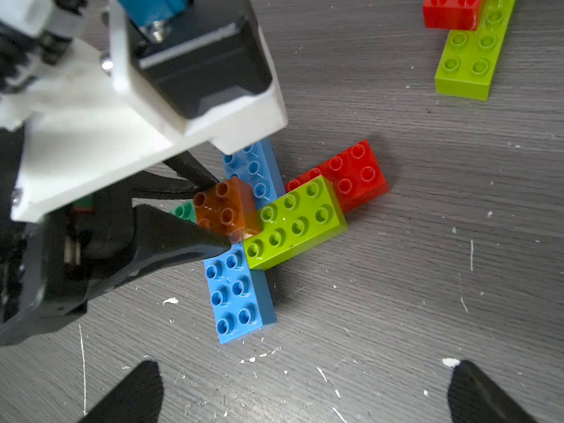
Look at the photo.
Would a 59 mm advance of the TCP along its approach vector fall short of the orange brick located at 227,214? Yes
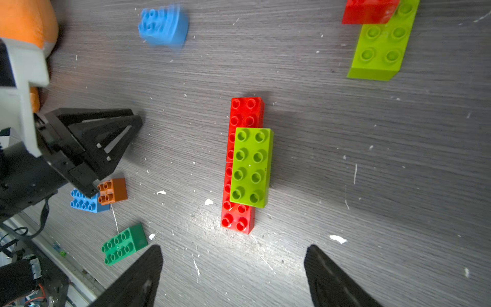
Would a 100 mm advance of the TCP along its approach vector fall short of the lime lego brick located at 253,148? No
